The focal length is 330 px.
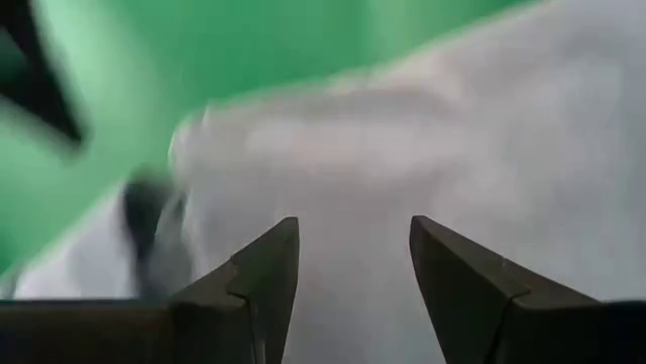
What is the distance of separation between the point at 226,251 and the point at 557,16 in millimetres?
235

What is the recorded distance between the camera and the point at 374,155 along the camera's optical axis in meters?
0.18

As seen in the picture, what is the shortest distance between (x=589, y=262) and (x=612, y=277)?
0.034 ft

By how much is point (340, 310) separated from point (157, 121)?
178mm

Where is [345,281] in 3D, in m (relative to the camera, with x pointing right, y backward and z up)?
(0.012, -0.170, -0.051)

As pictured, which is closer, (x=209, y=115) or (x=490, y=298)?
(x=490, y=298)

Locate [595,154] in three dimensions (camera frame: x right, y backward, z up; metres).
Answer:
(0.142, -0.168, 0.015)

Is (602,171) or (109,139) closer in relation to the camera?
(602,171)

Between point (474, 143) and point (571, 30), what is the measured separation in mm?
91

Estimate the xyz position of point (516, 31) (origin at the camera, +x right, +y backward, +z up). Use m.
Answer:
(0.115, -0.193, 0.090)

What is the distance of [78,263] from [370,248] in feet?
0.52

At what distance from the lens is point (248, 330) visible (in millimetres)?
58

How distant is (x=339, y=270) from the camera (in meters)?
0.17

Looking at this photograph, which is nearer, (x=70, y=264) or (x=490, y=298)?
(x=490, y=298)

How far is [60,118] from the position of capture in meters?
0.14

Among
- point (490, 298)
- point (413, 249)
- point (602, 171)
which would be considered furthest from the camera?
point (602, 171)

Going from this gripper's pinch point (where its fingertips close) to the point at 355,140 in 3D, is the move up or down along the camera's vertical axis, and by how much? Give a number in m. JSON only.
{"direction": "up", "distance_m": 0.043}

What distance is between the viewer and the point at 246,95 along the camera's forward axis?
0.22 m

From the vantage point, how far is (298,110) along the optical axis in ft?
0.67

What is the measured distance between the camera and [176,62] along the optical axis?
24.2cm

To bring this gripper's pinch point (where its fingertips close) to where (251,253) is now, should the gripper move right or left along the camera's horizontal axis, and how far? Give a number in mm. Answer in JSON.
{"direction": "left", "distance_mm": 27}

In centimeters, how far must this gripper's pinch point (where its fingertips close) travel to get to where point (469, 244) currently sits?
3.8

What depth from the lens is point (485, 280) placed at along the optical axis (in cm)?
6.4

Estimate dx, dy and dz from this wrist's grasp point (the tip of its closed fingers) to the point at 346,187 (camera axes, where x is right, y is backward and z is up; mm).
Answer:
(3, -72, 16)

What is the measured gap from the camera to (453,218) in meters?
0.17

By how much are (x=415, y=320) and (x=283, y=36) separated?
0.649 ft

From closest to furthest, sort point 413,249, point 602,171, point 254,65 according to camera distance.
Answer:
point 413,249 → point 602,171 → point 254,65
